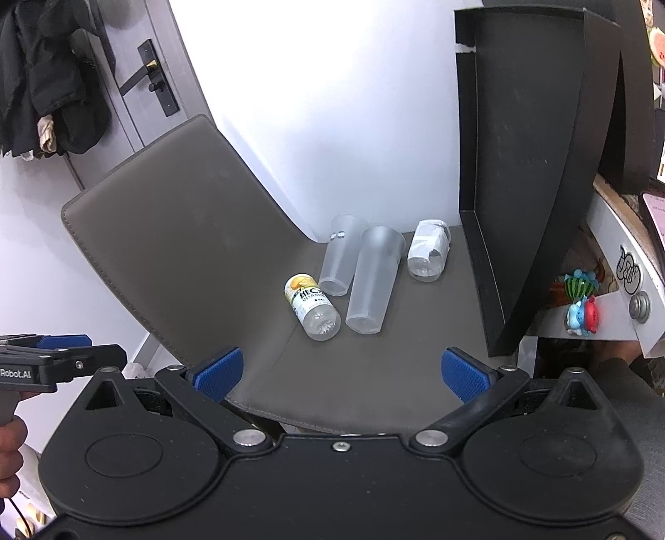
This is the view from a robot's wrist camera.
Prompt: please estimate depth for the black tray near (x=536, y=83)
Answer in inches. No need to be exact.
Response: 8 inches

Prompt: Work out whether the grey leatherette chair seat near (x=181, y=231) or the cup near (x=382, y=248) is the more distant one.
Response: the cup

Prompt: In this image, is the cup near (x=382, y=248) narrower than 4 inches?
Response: yes

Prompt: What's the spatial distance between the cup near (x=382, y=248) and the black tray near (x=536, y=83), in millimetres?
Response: 362 millimetres

